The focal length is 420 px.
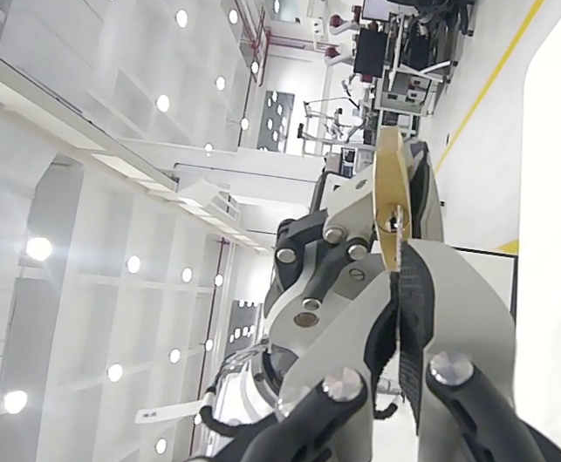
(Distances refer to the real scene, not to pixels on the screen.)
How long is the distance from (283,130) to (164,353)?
392.9 centimetres

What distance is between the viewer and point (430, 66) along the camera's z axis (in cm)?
438.5

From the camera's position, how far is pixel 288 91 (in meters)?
7.144

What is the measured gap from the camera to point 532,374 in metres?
0.368

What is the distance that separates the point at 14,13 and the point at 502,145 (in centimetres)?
458.5

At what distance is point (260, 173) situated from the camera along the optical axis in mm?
6081

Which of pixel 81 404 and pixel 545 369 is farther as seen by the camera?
pixel 81 404

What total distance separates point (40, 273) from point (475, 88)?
466.6cm

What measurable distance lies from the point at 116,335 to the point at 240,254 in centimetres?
245.8

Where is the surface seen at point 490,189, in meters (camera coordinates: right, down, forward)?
(1.399, -0.298, 2.579)

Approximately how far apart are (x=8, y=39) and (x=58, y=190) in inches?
57.83

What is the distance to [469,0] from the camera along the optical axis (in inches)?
149.81

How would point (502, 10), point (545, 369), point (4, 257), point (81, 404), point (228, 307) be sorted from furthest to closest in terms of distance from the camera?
point (228, 307) > point (81, 404) > point (4, 257) > point (502, 10) > point (545, 369)

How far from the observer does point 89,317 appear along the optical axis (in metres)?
5.333

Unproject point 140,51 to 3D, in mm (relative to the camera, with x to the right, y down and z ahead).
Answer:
(-1748, -2328, 6013)

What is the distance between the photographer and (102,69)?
17.145ft

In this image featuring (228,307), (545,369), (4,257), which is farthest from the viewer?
(228,307)

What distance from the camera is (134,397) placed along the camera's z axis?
19.569 feet

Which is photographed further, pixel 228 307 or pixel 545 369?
pixel 228 307

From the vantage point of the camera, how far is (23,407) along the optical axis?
15.040 feet

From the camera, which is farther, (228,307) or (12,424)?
(228,307)

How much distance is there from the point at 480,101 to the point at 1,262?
452.3cm

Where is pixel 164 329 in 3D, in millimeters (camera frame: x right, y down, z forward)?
(-1669, 1456, 6560)
